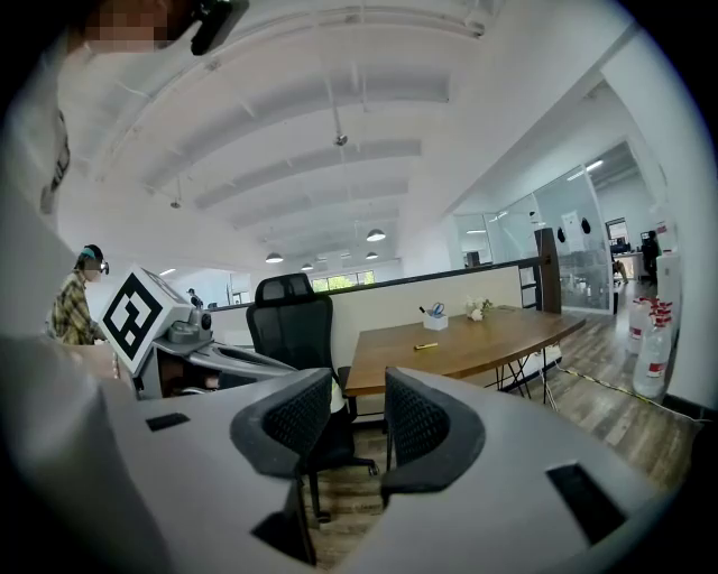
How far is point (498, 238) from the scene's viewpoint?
3404mm

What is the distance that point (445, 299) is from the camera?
102.3 cm

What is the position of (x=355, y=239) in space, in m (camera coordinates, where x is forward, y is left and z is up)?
(6.357, 0.067, 1.735)

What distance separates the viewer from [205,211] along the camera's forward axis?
11.048 feet

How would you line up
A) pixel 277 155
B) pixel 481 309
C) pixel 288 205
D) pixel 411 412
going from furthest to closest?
pixel 288 205
pixel 277 155
pixel 481 309
pixel 411 412

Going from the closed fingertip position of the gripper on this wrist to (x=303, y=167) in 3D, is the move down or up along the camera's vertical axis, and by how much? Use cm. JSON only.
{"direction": "up", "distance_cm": 256.2}

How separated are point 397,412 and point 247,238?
634.4cm

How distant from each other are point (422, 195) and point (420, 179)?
1.273 ft

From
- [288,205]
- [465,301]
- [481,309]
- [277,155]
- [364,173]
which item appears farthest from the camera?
[288,205]

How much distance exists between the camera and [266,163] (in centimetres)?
272.0

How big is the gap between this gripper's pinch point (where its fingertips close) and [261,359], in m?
0.116

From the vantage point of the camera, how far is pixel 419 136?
2.647 m

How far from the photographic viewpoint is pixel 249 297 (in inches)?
198.16

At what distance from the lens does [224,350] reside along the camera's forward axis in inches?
5.73

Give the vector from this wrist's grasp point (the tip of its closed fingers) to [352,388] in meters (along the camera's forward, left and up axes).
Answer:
(0.336, 0.004, -0.246)

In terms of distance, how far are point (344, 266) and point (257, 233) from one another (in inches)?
133.07

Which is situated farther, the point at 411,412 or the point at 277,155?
the point at 277,155

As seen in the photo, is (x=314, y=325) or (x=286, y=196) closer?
(x=314, y=325)

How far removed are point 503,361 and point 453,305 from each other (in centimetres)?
64.9

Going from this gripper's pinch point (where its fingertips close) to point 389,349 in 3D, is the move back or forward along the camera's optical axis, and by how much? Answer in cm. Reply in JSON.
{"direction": "forward", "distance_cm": 58.7}

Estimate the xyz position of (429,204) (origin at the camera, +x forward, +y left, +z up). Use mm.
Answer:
(3484, -1646, 1826)

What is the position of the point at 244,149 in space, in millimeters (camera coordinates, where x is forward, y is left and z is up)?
(2179, 1983, 2379)

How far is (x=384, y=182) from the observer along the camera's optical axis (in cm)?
395.6

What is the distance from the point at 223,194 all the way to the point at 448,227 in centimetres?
534.6

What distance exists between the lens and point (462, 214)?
3659 millimetres

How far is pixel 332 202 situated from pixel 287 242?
240.0cm

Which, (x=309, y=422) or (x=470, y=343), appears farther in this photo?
(x=470, y=343)
